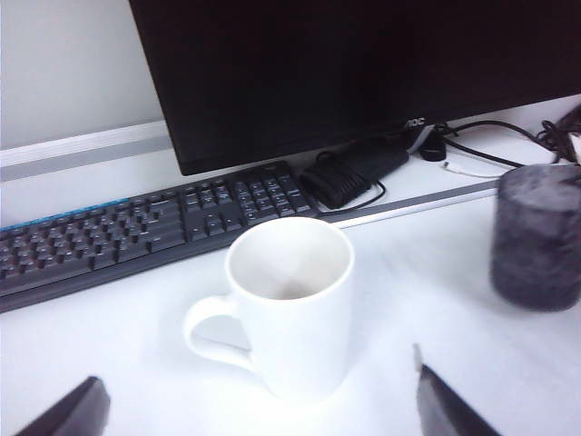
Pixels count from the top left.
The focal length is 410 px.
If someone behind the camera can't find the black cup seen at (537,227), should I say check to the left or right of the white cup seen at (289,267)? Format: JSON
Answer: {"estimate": "right"}
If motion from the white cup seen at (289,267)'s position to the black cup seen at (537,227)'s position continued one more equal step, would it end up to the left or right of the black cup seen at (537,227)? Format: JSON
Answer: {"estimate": "right"}
